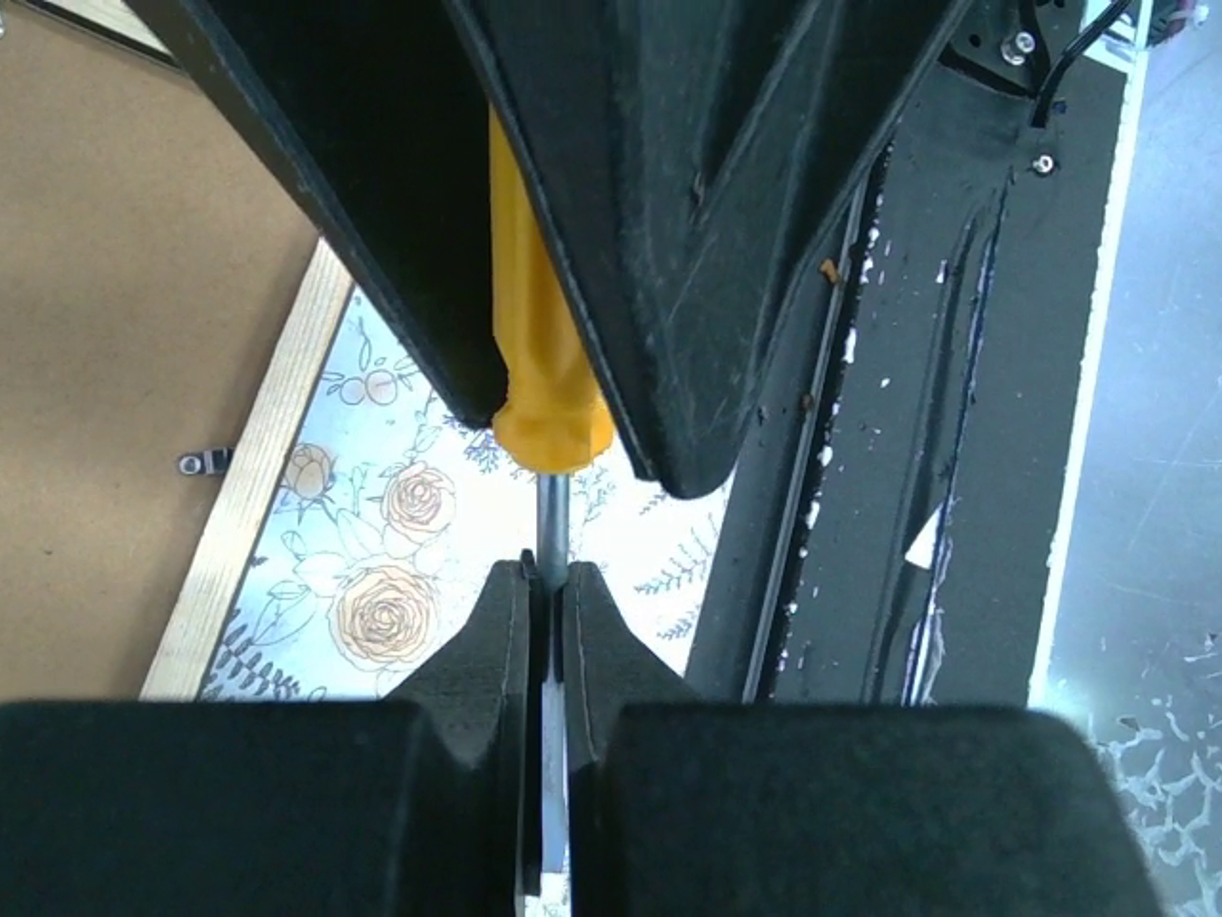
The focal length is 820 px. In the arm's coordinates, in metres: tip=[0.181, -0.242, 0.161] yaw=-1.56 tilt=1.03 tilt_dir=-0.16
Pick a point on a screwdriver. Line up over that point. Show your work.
Screwdriver: at (554, 425)
Going straight down, the gripper lands at: (449, 572)
Gap right in the image: about -0.010 m (measured in the arm's xy plane; from this camera angle, the point appears right of the landing spot)
Gap up in the image: about 0.020 m
Image right, in the arm's axes = (cos(yaw), sin(yaw)) = (cos(-1.56), sin(-1.56)) = (0.011, -1.000)
Image up, in the arm's axes = (-sin(yaw), cos(yaw)) = (1.000, 0.011)
Move = gap right * image right + gap up * image up = -0.010 * (0.011, -1.000) + 0.020 * (1.000, 0.011) = (0.020, 0.010) m
Goal = tip + move = (0.181, -0.242) + (0.020, 0.010) = (0.201, -0.232) m
Distance to move = sqrt(0.020^2 + 0.010^2) = 0.022 m
Lined up to begin with (within 0.02 m)? 0.022 >= 0.02, so no
